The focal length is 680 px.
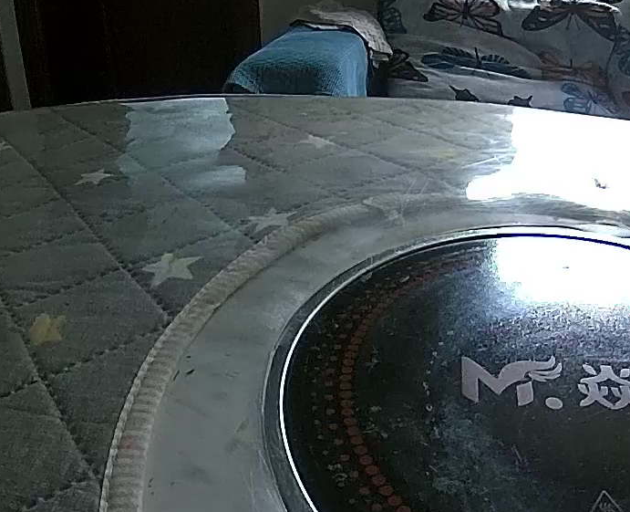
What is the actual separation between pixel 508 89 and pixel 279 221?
139.0 cm

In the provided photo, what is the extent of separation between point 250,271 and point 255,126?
21.4 cm

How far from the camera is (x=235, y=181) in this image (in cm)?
37.6

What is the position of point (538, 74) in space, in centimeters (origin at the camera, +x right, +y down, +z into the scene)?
(56.4, -48.3, 163.5)

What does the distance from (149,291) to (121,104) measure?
13.38 inches

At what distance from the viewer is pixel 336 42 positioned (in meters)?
1.440

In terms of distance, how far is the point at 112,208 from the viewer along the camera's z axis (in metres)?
0.353

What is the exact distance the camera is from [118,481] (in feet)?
0.584

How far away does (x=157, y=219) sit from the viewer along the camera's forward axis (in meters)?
0.335

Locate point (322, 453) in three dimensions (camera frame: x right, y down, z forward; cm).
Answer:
(0.2, 5.7, 19.1)

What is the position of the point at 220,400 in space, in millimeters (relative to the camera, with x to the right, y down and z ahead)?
(-31, 46, 215)

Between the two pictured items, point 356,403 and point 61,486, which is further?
point 356,403

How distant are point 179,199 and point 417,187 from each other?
12.7 centimetres

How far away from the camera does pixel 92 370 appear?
22.5cm

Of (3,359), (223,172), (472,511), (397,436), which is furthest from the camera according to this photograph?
(223,172)

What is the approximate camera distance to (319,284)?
278mm

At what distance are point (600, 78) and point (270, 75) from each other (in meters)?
0.893

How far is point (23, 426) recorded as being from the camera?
200 mm

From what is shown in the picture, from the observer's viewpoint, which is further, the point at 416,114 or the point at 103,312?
the point at 416,114

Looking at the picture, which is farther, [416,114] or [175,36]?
[175,36]

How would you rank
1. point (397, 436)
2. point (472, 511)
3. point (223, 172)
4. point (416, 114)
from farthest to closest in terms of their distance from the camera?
point (416, 114) → point (223, 172) → point (397, 436) → point (472, 511)

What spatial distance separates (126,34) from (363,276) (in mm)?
2313

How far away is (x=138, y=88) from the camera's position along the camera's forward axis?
2.394 m
